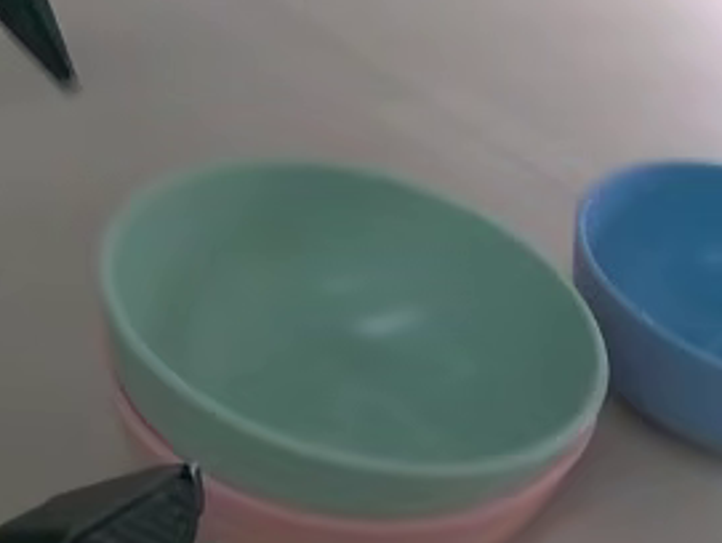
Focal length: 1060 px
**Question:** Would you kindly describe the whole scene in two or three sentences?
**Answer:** A green bowl sits inside a pink one on a plain, pale greyish surface, and part of a blue bowl is visible at the right edge. Two dark, pointed gripper tips reach in from the left side. The picture is a little blurry, with brighter light towards the upper right.

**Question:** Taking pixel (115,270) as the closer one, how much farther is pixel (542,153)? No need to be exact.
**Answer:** Around 209 millimetres.

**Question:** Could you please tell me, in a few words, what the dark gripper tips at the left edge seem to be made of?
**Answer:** Dark plastic or rubber, it seems

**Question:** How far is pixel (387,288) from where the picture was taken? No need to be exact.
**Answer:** Around 332 millimetres.

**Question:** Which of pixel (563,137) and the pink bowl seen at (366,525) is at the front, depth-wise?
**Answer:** The pink bowl seen at (366,525).

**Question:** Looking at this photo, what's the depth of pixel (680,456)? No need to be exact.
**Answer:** Around 332 millimetres.

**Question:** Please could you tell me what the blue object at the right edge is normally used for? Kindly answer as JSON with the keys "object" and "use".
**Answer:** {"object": "bowl", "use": "holding or serving food"}

